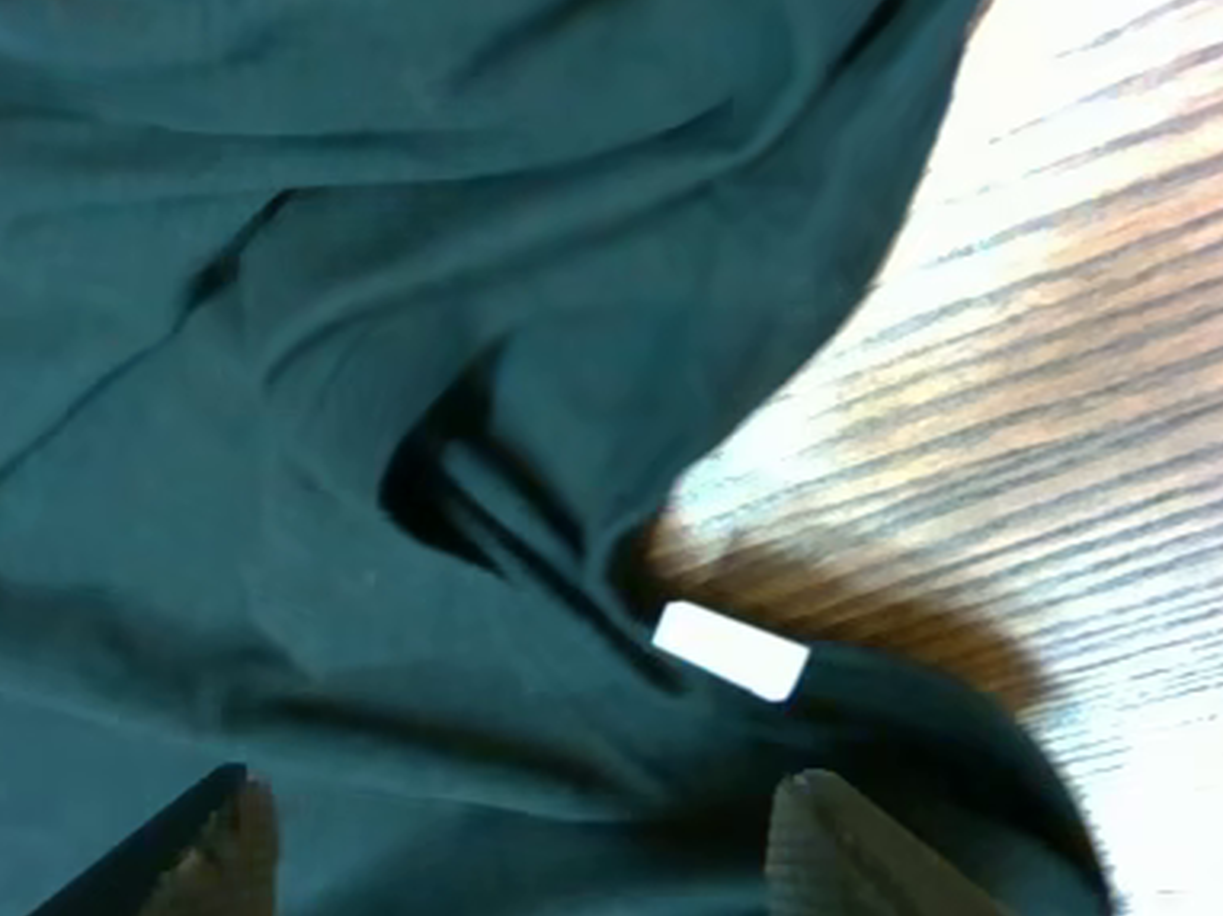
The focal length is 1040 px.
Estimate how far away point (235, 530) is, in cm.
25.4
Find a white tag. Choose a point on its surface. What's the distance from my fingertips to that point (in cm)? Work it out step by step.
Where the fingertips would meet: at (516, 825), depth: about 9.5 cm
White tag: at (725, 651), depth: about 22.0 cm
Ahead = object depth - fingertip depth = 22.0 - 9.5 = 12.5 cm
Right of the fingertips: about 4.4 cm
Down from the fingertips: about 0.9 cm
Straight-line distance = sqrt(ahead^2 + right^2 + down^2) = sqrt(12.5^2 + 4.4^2 + 0.9^2) = 13.3 cm
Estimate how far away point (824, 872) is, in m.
0.082
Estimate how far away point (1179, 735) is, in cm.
19.8
